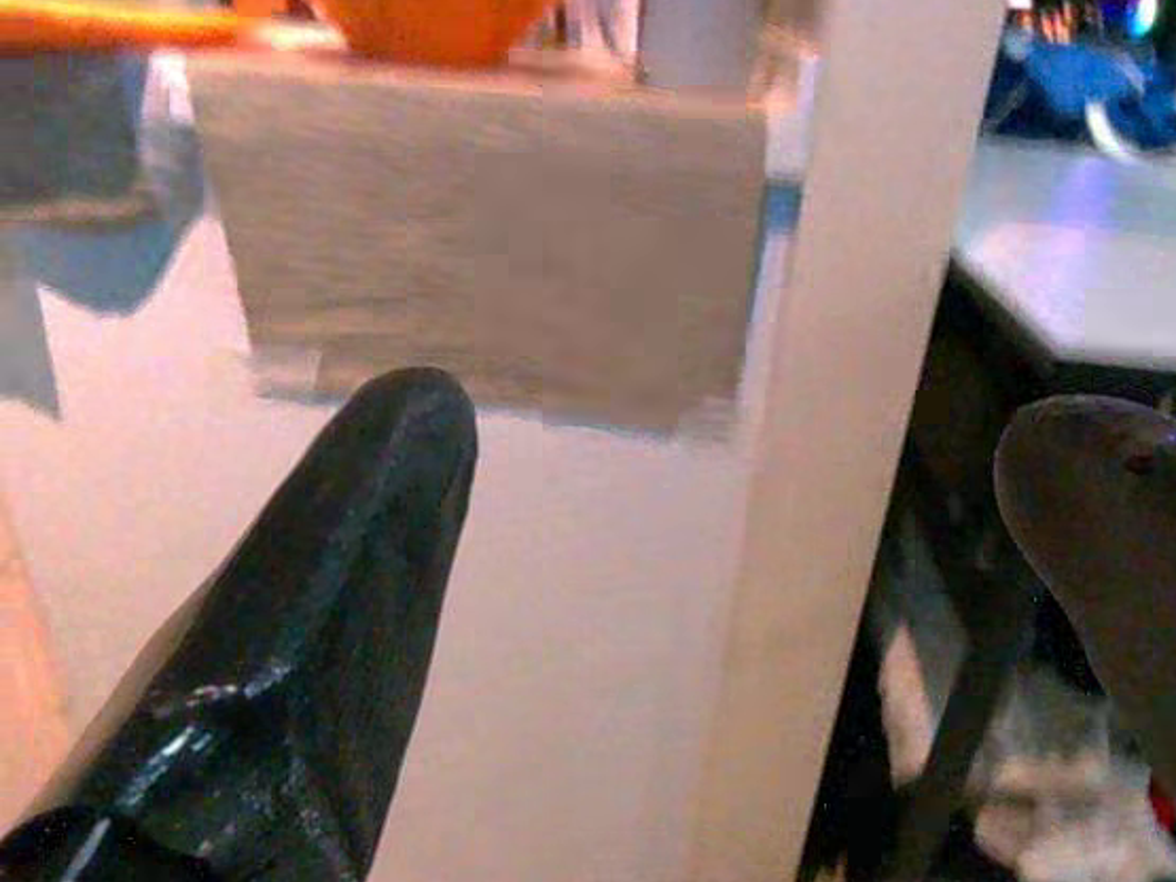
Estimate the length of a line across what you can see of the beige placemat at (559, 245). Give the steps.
True size: about 32.7 cm
Opposite edges: (222, 207), (752, 267)
Apparent size = sqrt((752 - 222)^2 + (267 - 207)^2) = 533 px
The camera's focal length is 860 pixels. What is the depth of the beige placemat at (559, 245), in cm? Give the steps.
Depth = focal length * true size / apparent size = 860 * 32.7 / 533 = 52.8 cm
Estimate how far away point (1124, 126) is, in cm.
106.4
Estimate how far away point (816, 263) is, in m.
0.514
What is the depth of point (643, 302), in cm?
53.2
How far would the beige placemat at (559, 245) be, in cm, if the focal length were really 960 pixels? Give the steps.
Depth = focal length * true size / apparent size = 960 * 32.7 / 533 = 58.9 cm
